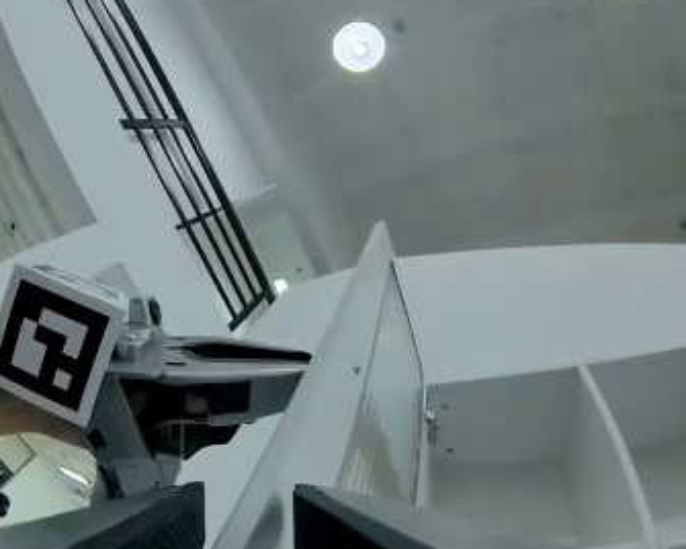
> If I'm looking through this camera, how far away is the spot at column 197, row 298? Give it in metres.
about 1.598 metres
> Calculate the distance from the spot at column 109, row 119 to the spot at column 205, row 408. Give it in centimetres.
about 200.7 centimetres
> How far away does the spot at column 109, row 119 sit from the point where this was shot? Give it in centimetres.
about 140.9 centimetres
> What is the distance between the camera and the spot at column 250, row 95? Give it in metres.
about 3.420 metres
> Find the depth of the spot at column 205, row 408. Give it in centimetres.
about 15.2 centimetres
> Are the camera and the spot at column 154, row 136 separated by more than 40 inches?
yes
